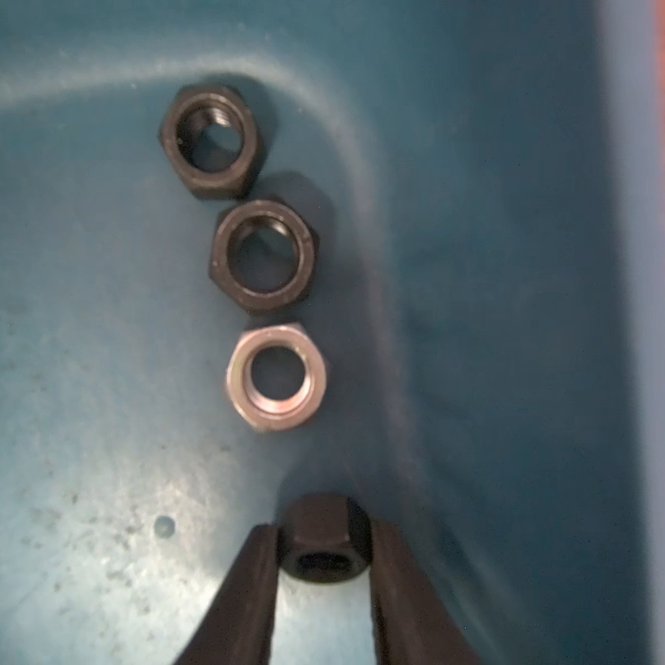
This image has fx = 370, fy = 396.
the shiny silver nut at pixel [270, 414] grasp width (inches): 1.0
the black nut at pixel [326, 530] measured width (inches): 0.8
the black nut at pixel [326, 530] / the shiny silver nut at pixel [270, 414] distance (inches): 1.1
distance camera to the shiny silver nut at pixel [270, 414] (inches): 3.6
